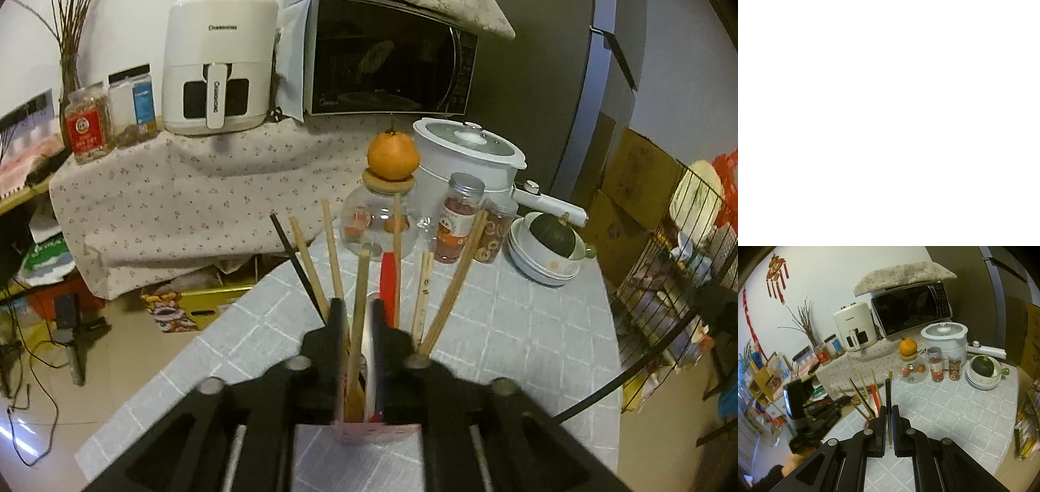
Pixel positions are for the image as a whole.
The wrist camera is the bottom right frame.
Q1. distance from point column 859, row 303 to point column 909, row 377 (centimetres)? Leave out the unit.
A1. 51.9

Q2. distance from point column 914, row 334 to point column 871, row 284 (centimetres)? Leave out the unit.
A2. 39.5

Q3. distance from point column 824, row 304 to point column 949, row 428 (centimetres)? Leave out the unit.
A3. 111.5

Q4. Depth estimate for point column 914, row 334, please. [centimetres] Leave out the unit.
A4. 68.3

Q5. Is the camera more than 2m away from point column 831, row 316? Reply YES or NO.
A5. NO

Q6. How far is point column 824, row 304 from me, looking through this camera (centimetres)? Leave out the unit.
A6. 69.2

